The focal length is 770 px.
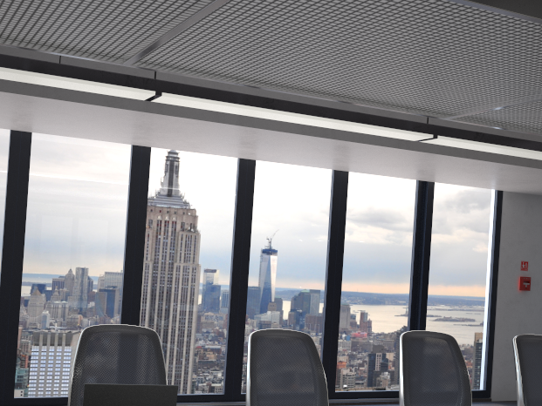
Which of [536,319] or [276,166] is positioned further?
[536,319]

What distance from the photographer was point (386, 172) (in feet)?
27.2

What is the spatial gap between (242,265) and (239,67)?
500 centimetres

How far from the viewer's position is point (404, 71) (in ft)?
10.0

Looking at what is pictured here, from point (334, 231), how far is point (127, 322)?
2515 millimetres

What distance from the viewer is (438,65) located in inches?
116

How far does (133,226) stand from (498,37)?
17.6 feet

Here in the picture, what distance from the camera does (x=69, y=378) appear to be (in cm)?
713

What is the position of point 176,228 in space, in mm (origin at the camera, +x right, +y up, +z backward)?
(-941, -258, -7684)

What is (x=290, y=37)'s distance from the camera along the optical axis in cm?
269

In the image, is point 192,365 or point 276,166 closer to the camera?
point 192,365

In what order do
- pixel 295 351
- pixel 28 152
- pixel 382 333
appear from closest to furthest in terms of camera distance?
pixel 295 351, pixel 28 152, pixel 382 333

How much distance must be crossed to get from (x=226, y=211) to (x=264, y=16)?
5525mm

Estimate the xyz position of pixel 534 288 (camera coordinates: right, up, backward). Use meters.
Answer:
(3.28, -1.08, -9.76)

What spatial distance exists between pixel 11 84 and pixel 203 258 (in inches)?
126

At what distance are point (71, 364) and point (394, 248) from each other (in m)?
3.87

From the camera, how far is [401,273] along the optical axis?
8948 mm

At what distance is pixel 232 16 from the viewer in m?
2.48

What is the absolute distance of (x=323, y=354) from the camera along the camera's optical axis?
8.41m

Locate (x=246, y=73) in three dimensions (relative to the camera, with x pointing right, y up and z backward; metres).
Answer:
(-0.10, 0.54, -3.24)

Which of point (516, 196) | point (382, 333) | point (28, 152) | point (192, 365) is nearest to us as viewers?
point (28, 152)

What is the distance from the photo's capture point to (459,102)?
11.7ft
